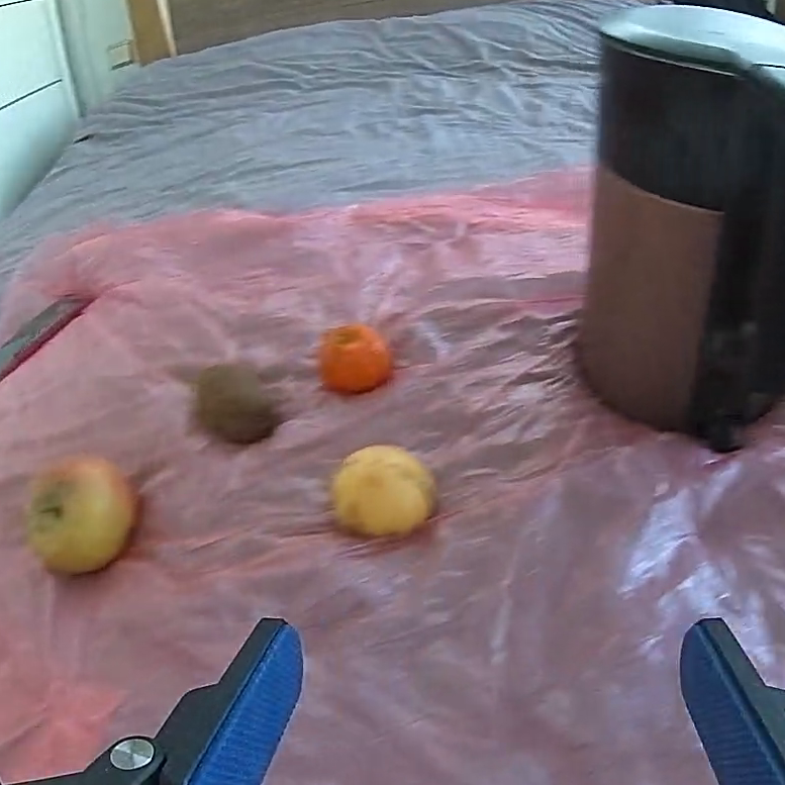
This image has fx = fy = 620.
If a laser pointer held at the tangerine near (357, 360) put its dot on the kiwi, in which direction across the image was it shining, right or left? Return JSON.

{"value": "left"}

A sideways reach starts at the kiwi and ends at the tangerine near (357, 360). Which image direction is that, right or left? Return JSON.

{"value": "right"}

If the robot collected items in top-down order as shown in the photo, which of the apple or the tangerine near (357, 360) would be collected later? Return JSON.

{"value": "the apple"}

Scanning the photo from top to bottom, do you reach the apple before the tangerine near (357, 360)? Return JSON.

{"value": "no"}

